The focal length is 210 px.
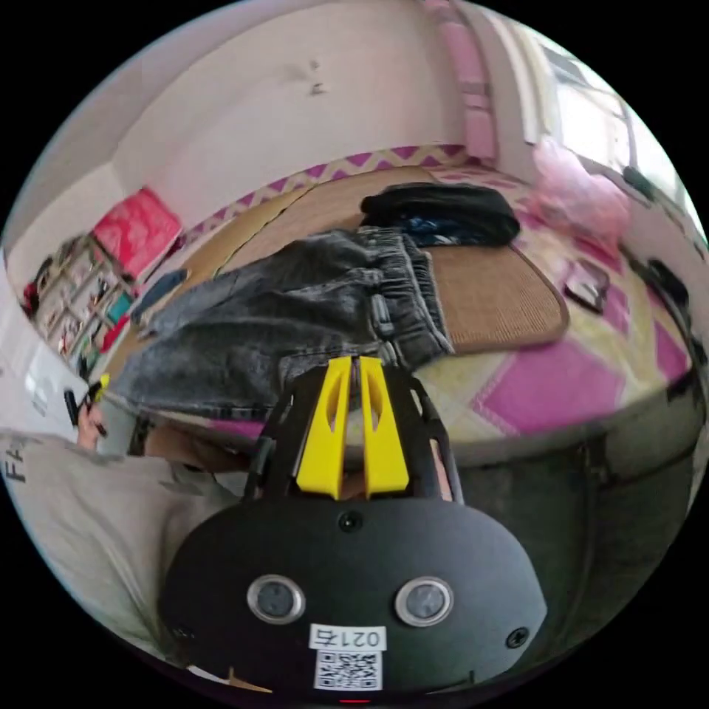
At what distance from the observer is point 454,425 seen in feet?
1.001

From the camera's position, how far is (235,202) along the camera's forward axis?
1.763 meters

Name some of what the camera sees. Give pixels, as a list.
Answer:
- black garment (440, 210)
- pink bag (583, 193)
- jeans (295, 317)

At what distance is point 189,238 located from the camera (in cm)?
205.6

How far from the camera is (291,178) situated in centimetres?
158.4

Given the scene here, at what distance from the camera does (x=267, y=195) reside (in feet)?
5.662
